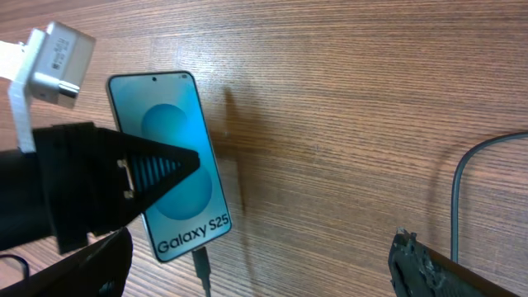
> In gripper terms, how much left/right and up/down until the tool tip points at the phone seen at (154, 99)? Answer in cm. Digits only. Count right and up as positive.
[-8.0, +2.2]
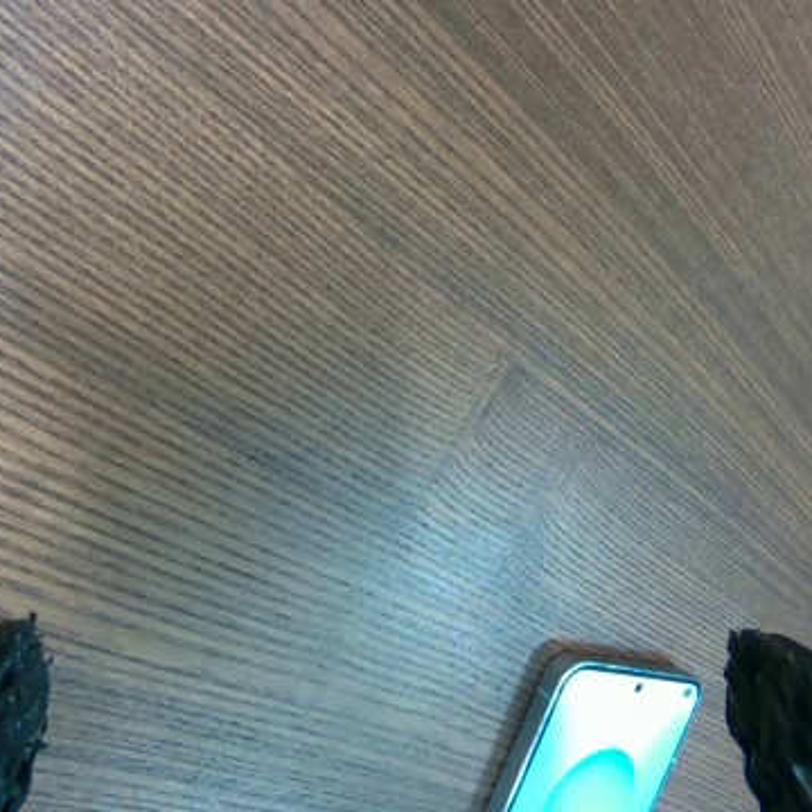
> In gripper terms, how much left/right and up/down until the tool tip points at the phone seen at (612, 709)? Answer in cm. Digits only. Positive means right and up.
[+6.3, -10.3]
